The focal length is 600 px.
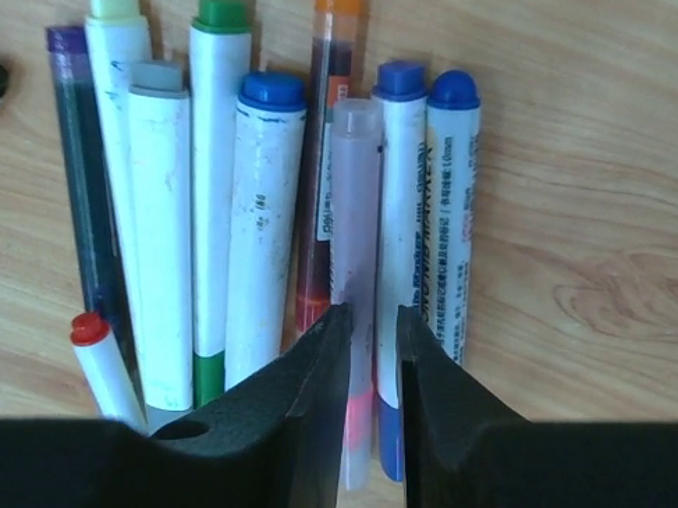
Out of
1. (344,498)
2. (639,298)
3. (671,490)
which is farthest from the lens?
(344,498)

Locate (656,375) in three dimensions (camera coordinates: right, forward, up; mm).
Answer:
(91, 164, -35)

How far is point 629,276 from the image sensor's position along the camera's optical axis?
0.498 feet

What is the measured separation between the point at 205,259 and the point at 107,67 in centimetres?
5.0

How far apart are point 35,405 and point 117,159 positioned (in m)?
0.103

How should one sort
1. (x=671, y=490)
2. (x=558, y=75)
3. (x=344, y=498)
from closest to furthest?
1. (x=671, y=490)
2. (x=558, y=75)
3. (x=344, y=498)

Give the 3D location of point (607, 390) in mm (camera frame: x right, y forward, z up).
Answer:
(79, 169, -40)

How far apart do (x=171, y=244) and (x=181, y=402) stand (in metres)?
0.048

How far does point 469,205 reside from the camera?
0.138 metres

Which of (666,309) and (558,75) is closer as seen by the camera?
(558,75)

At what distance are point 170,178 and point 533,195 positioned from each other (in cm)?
8.7

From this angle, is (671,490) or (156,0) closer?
(671,490)

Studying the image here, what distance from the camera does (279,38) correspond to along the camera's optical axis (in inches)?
5.44

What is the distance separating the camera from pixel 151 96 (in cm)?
13.5

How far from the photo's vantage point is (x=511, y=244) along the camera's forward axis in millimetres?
153

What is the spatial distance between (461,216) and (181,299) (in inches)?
2.94

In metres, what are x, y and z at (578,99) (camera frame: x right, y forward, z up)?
(0.056, 0.134, 0.036)

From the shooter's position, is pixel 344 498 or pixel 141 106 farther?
pixel 344 498

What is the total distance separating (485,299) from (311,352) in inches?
2.71

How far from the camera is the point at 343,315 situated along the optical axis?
0.446ft

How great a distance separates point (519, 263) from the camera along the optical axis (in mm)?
155

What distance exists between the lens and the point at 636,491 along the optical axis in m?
0.030

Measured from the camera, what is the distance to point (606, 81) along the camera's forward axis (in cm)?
13.1
